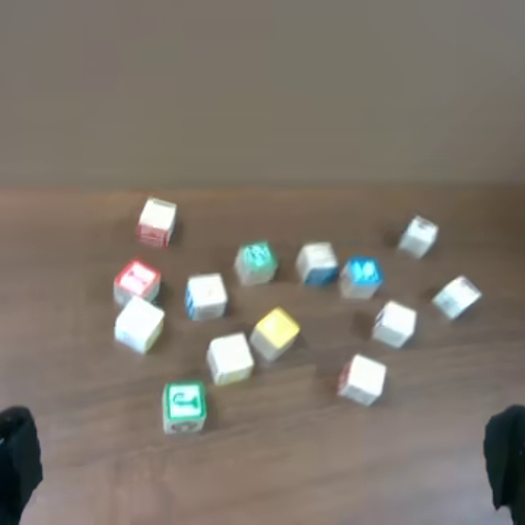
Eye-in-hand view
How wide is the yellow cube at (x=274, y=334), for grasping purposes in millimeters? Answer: 42 millimetres
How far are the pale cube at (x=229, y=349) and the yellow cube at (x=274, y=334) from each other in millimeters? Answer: 44 millimetres
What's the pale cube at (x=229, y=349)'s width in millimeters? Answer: 37 millimetres
